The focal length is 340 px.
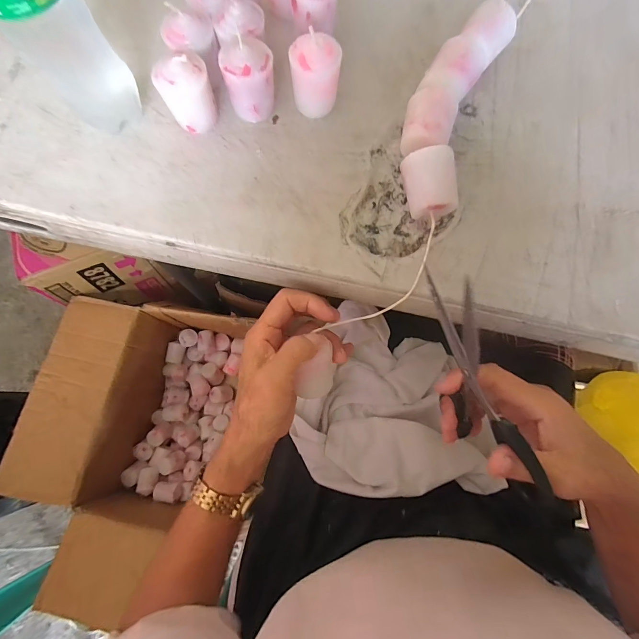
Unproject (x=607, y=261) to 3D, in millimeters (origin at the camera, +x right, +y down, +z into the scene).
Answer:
(219, -44, 257)

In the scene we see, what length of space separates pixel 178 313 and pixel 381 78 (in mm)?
542

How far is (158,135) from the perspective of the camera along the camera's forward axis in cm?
27.6

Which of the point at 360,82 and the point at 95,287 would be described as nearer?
the point at 360,82

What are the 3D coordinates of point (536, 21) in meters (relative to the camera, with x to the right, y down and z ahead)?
(0.199, -0.274, 0.310)

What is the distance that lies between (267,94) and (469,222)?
0.603ft

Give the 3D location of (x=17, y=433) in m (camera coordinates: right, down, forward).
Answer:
(-0.518, 0.196, 0.580)

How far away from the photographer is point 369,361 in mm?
386

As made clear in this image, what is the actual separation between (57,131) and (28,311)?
38.42 inches

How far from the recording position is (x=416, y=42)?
29.9 cm

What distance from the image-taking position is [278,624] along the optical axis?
0.614ft

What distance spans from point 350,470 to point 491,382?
6.77 inches

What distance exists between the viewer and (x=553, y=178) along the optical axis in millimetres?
271

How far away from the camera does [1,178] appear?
0.267 metres

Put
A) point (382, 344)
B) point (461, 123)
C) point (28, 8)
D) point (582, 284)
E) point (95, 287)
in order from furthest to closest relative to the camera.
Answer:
1. point (95, 287)
2. point (382, 344)
3. point (461, 123)
4. point (582, 284)
5. point (28, 8)

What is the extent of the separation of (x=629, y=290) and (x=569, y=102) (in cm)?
16.7

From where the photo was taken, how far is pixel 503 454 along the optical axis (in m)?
0.210

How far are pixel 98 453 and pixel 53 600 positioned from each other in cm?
21.3

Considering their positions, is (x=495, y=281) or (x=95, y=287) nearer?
(x=495, y=281)

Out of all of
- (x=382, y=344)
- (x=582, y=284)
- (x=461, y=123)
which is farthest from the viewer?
(x=382, y=344)

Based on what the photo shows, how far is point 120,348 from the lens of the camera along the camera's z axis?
0.627m

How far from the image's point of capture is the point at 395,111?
28.3cm
